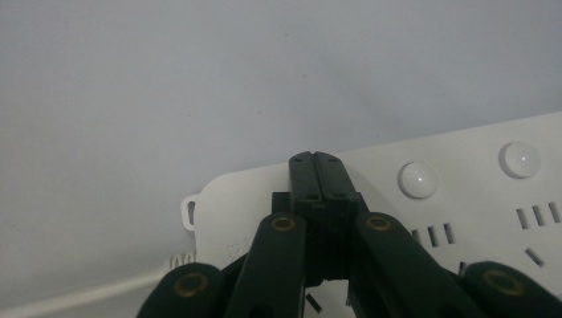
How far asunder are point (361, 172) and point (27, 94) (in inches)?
6.71

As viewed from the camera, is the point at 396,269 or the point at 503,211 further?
the point at 503,211

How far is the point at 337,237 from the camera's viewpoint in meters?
0.076

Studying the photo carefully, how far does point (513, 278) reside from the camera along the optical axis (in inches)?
2.19

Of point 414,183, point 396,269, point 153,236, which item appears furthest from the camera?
point 153,236

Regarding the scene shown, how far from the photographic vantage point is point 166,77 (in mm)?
148

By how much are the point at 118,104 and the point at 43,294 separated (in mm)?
94

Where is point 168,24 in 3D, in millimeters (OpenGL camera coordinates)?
(-60, 73, -155)

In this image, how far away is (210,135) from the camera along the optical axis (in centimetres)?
14.2

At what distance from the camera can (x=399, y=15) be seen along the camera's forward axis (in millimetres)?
152

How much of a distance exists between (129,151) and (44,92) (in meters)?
0.058

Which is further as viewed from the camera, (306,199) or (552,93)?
(552,93)

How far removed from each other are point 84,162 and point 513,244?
0.188 m

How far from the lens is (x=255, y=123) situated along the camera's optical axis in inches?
5.60

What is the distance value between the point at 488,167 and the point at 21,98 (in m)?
0.220

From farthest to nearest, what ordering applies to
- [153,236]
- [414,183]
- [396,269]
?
[153,236], [414,183], [396,269]

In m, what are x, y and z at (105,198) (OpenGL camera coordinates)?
(-0.083, -0.018, -0.136)

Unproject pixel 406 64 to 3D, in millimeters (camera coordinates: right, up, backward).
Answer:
(65, 49, -147)

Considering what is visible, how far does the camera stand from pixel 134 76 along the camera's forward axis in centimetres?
14.9

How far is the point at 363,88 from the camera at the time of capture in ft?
0.474

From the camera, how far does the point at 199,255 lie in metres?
0.100

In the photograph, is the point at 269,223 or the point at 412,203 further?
the point at 412,203
